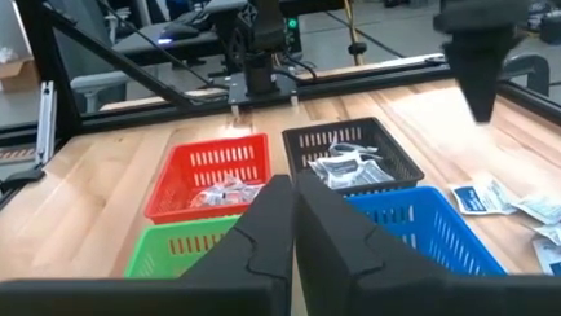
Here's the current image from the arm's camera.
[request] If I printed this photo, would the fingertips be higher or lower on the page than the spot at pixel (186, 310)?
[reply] The fingertips are higher in the photo.
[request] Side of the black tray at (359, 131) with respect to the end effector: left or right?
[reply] Going by the photo, right.
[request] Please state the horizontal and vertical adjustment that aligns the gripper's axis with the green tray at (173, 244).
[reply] The gripper should go 7.7 centimetres to the left and 15.9 centimetres down.
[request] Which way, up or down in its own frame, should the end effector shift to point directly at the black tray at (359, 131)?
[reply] Move down.
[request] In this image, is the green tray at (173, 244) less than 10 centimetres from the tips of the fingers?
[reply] no
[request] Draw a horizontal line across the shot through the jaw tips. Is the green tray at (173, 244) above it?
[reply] No.
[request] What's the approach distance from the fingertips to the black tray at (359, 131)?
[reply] 35.8 centimetres along the approach axis.
